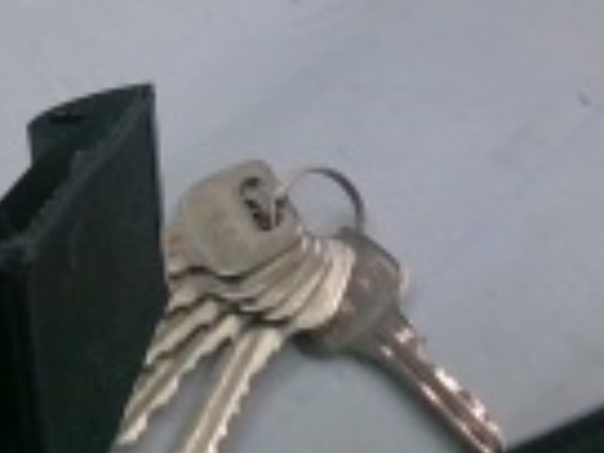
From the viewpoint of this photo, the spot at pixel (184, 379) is 7.0 in away.
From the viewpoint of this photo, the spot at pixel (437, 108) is 8.3 in away.
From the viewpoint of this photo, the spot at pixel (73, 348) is 3.4 in away.
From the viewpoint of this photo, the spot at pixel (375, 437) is 6.8 in away.
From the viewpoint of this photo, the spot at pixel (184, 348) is 7.1 in away.
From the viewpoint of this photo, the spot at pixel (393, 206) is 7.8 in away.
